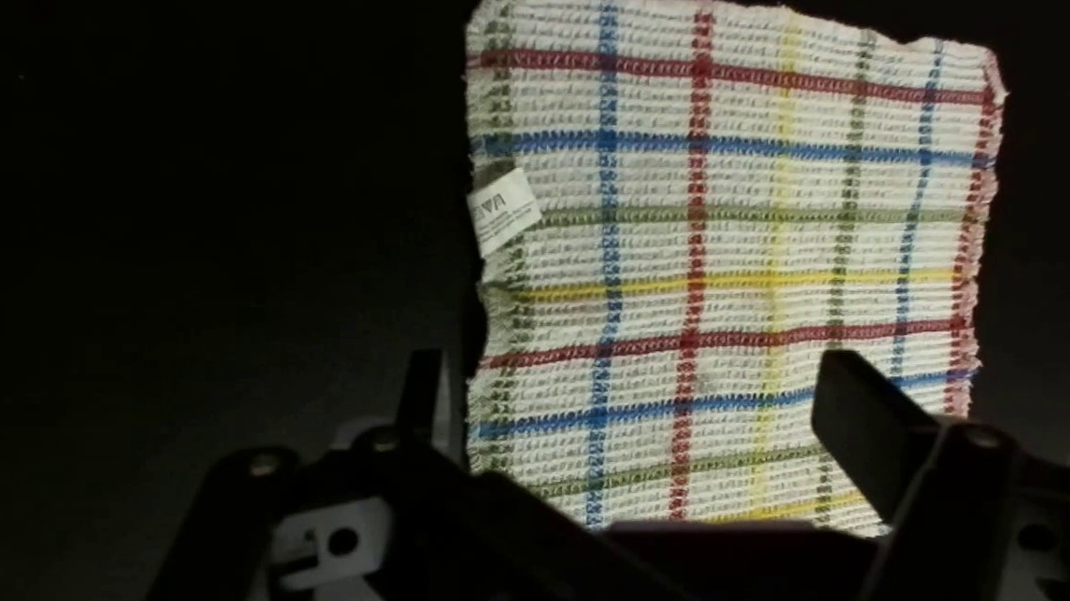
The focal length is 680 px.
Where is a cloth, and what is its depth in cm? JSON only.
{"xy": [751, 145], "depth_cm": 29.0}
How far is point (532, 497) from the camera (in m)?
0.093
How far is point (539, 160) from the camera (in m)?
0.258
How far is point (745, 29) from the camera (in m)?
0.282
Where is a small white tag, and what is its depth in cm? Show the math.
Position in the image: (506, 213)
Edge pixels: (474, 227), (533, 194)
Apparent size = √((533 − 474)² + (227 − 194)²) = 68 px
Physical size ≈ 2.6 cm
Depth = focal length × physical size / apparent size = 680 × 2.6 / 68 = 26.0 cm
